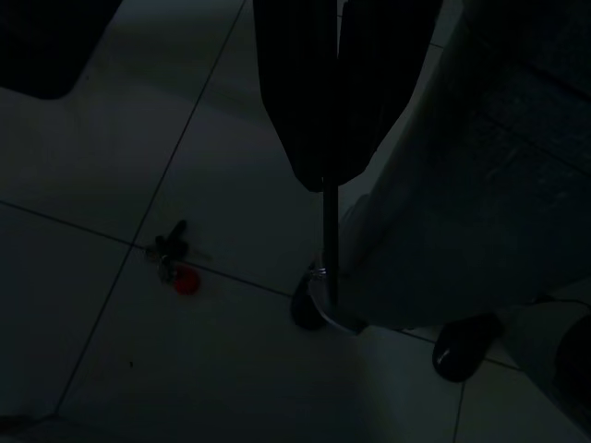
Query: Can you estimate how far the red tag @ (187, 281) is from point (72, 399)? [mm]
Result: Looks like 230 mm.
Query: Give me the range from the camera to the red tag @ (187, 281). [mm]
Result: It's about 556 mm away.
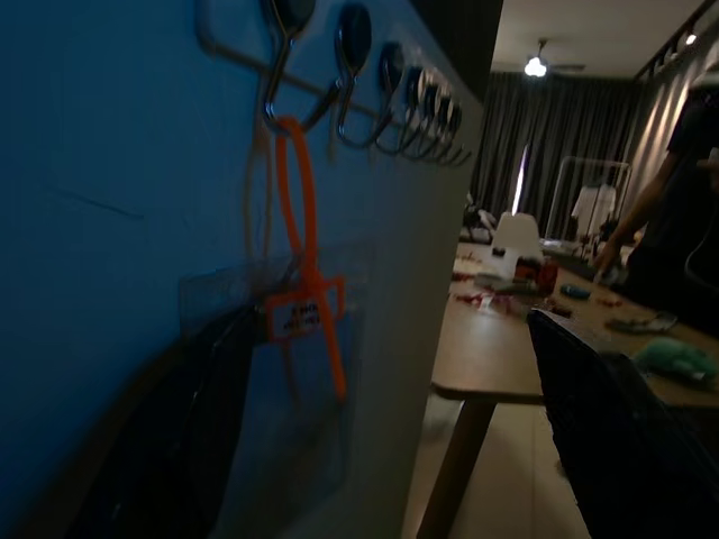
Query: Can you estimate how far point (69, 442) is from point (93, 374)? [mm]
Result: Looks like 13 mm.
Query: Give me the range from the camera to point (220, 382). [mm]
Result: It's about 81 mm away.
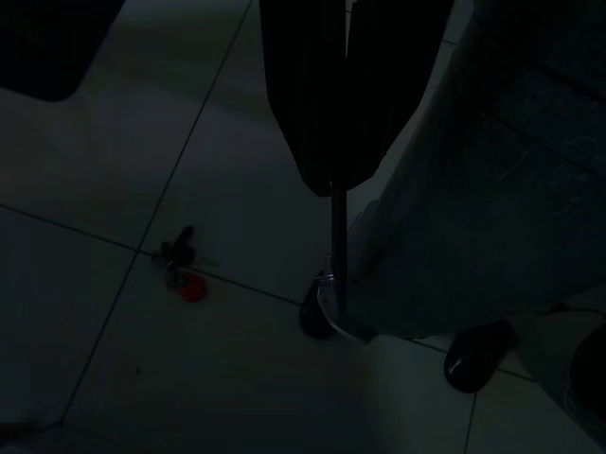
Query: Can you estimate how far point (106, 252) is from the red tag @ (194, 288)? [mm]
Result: Looks like 159 mm.
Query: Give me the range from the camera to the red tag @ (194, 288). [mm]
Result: It's about 559 mm away.
